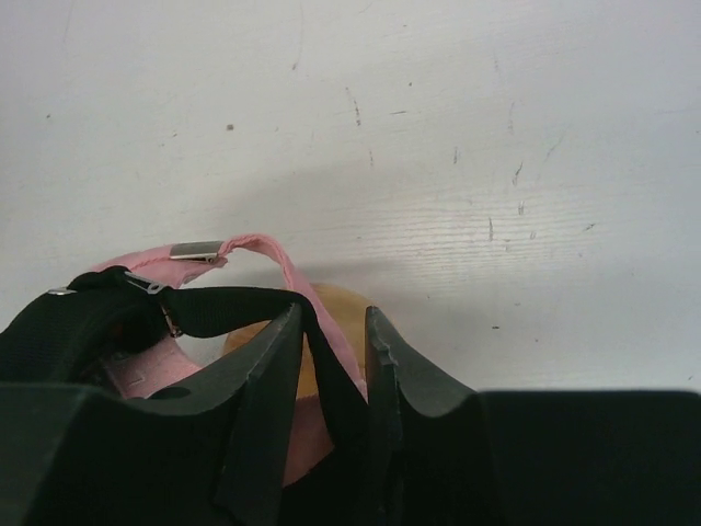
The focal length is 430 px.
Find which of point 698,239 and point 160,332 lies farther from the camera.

point 698,239

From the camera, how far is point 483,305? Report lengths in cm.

30.5

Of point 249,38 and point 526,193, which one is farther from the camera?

point 249,38

